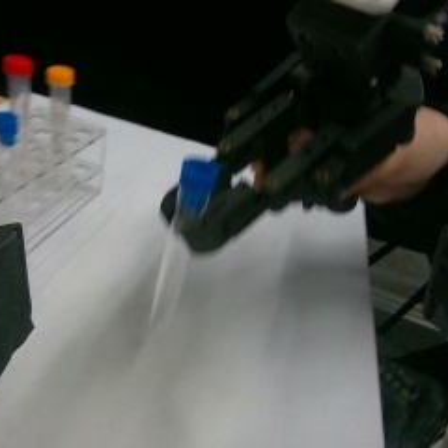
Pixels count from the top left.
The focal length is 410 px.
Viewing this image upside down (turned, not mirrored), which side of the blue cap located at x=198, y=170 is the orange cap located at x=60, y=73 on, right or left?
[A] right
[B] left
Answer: A
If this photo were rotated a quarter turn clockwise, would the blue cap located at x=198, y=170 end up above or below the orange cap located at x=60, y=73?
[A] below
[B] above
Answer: A
